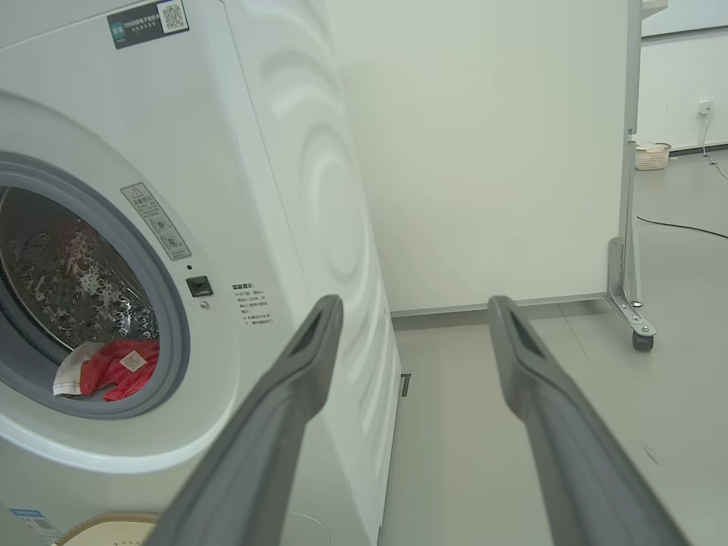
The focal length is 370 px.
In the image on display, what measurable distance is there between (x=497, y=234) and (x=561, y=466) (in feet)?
3.163

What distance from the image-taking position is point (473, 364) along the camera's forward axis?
92.1 centimetres

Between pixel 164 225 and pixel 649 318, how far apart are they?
1129 millimetres

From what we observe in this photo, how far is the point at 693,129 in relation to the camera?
2768 millimetres

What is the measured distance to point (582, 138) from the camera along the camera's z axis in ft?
2.749

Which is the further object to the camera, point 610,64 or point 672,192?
point 672,192

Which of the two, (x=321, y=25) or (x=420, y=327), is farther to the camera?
(x=420, y=327)

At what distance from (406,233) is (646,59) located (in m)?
3.054

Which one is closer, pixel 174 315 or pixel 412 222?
pixel 174 315

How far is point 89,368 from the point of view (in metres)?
0.547

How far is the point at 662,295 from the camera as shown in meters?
1.014

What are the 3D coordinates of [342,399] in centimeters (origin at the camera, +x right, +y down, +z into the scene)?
(-2.6, 16.1, 46.9)

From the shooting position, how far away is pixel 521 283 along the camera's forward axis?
3.246 feet

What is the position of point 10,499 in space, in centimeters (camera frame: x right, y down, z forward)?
(-56.4, 35.9, 59.0)

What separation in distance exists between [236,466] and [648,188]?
2837 millimetres

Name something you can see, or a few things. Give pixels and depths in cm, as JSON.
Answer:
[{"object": "white partition", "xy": [492, 151], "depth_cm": 88.9}]

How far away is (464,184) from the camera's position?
3.049 ft

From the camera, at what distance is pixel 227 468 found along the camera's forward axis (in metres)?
0.060
